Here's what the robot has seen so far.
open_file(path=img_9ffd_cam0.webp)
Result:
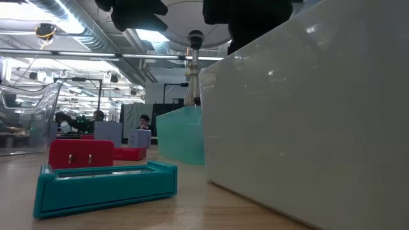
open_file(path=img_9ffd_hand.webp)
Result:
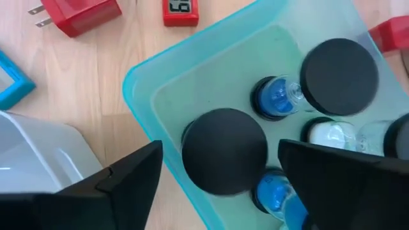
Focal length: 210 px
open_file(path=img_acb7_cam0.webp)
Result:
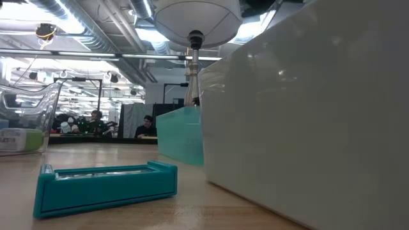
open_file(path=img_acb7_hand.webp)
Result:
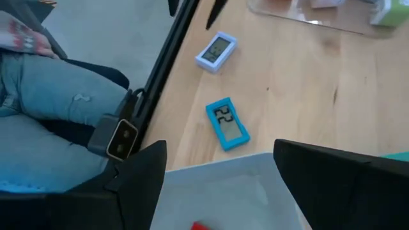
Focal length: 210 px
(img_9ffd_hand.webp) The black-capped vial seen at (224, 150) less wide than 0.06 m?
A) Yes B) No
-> A
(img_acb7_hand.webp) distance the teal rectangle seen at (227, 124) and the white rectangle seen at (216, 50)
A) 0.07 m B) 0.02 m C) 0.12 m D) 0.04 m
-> C
